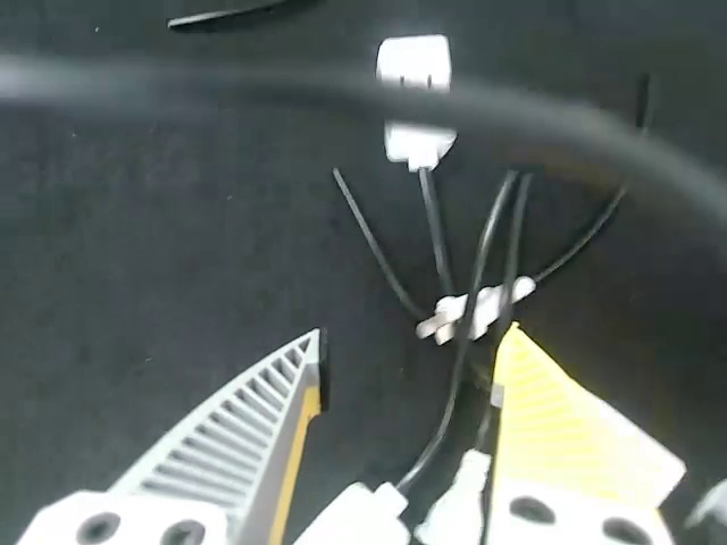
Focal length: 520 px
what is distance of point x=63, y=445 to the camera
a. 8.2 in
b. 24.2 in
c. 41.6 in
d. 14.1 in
a

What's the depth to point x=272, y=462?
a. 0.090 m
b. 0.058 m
a

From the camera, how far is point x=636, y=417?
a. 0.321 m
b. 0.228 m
b

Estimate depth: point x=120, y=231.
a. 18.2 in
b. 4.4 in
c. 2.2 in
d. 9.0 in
d

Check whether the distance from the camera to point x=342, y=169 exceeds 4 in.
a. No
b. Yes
b

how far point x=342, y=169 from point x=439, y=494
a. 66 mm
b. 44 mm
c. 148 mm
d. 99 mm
c

